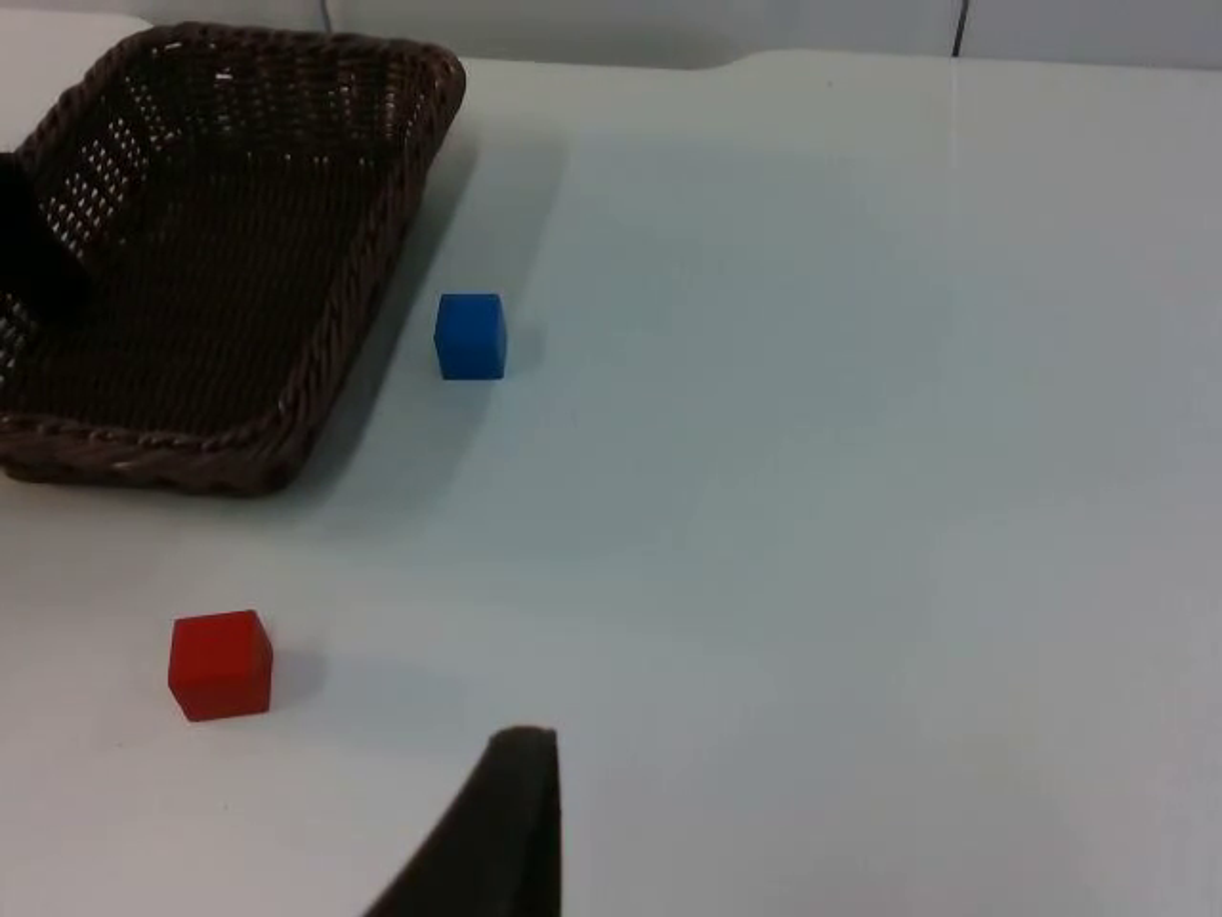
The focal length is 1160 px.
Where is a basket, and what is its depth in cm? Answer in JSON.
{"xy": [212, 251], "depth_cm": 60.0}
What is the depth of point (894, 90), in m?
0.695
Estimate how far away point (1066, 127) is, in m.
0.667
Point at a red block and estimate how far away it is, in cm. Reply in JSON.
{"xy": [220, 661], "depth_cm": 41.9}
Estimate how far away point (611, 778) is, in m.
0.415
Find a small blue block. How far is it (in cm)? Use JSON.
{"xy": [472, 335], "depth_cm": 52.7}
